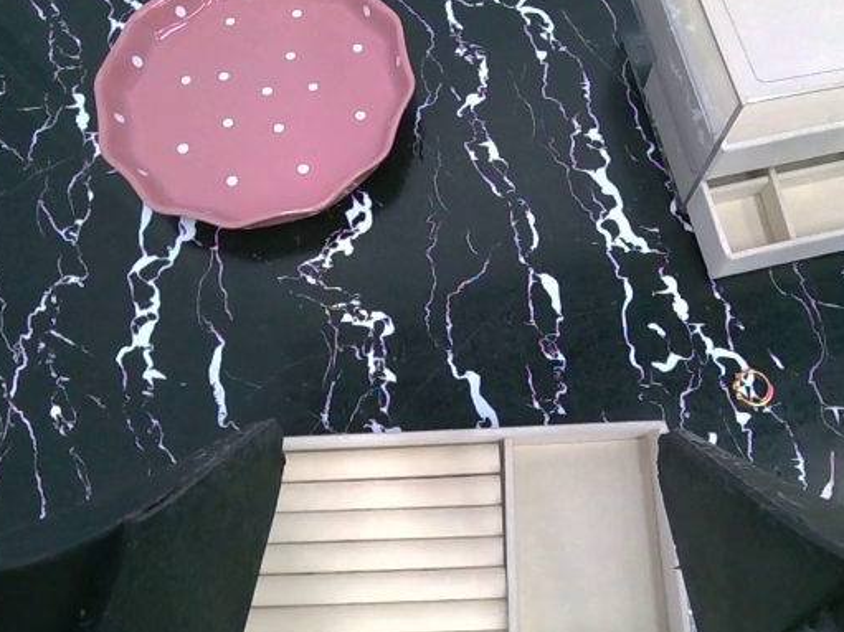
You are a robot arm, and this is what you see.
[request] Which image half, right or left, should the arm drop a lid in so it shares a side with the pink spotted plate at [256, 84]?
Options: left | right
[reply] left
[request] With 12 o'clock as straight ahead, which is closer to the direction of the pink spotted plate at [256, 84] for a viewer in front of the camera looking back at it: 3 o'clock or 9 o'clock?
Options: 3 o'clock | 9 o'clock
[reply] 3 o'clock
